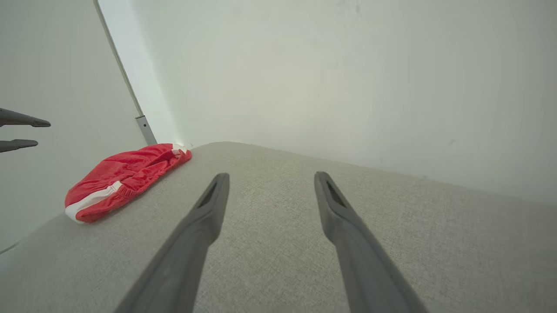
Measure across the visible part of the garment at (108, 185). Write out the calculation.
Physical size ≈ 24.9 cm
Edge pixels: (67, 215), (168, 144)
Size in pixels = √((168 − 67)² + (215 − 144)²) = 123 px
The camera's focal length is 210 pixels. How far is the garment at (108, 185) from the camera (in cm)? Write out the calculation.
Depth = focal length × physical size / size in pixels = 210 × 24.9 / 123 = 42.5 cm
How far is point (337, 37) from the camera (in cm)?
44.7
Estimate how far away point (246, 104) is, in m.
0.715
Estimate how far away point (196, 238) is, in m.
0.076
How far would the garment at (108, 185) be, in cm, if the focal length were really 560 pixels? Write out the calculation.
Depth = focal length × physical size / size in pixels = 560 × 24.9 / 123 = 113.4 cm
